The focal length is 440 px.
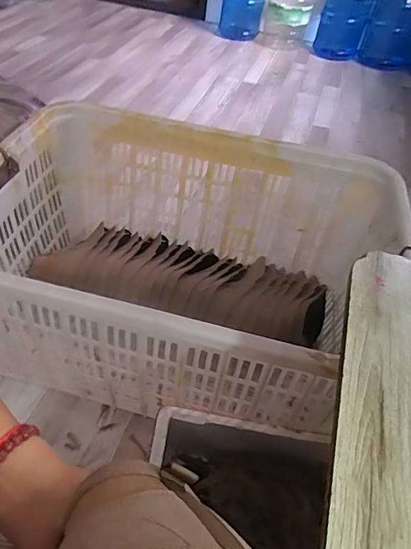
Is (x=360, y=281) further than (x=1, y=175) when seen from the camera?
No

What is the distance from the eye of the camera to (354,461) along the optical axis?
1.249 ft

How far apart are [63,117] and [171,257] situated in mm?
448

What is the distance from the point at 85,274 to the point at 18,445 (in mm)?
762

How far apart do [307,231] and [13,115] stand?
31.11 inches

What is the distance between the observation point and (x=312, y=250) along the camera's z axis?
46.25 inches

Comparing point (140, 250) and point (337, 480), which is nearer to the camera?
point (337, 480)

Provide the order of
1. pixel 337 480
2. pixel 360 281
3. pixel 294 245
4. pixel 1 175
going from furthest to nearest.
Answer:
1. pixel 294 245
2. pixel 1 175
3. pixel 360 281
4. pixel 337 480

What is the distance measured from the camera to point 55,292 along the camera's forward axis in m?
0.630

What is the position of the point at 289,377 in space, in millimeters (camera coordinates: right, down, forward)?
(125, 154, 686)

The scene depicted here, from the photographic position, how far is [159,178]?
116.4 centimetres

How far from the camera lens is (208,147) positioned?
1.064 m

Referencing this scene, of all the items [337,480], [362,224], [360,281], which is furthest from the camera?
[362,224]

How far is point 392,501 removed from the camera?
0.365 meters

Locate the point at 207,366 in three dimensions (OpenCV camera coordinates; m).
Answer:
(0.001, 0.144, 0.703)

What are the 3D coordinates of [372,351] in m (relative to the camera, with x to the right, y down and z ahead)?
(0.168, 0.077, 0.462)

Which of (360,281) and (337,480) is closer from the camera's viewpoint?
(337,480)

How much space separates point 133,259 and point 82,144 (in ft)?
1.104

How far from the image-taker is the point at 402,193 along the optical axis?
98.2cm

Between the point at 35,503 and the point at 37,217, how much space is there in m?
0.891

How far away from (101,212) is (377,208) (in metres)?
0.717

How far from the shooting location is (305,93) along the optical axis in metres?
2.452

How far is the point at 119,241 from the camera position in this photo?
1126 mm
